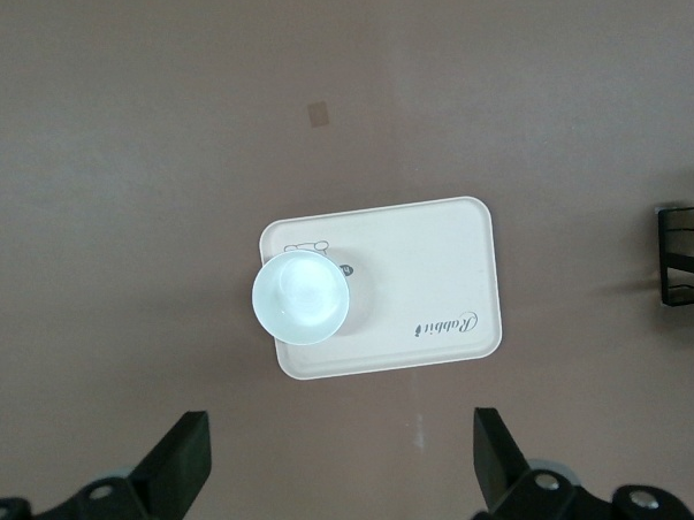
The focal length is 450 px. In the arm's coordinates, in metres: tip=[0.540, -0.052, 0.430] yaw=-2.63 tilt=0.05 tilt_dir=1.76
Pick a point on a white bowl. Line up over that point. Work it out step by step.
White bowl: pixel (300, 289)
Going straight down, the gripper lands at: (369, 251)
Gap right in the image ≈ -0.090 m
Gap up in the image ≈ -0.047 m
Image right, in the arm's axes = (cos(yaw), sin(yaw)) = (cos(-2.63), sin(-2.63)) = (-0.872, -0.490)
Image up, in the arm's axes = (-sin(yaw), cos(yaw)) = (0.490, -0.872)
Move = gap right × image right + gap up × image up = -0.090 × (-0.872, -0.490) + (-0.047) × (0.490, -0.872) = (0.055, 0.085) m
New position = tip + move = (0.540, -0.052) + (0.055, 0.085) = (0.595, 0.033) m
Distance to move = √(0.055² + 0.085²) = 0.101 m
Lined up before moving (within 0.02 m)? 0.101 ≥ 0.02, so no
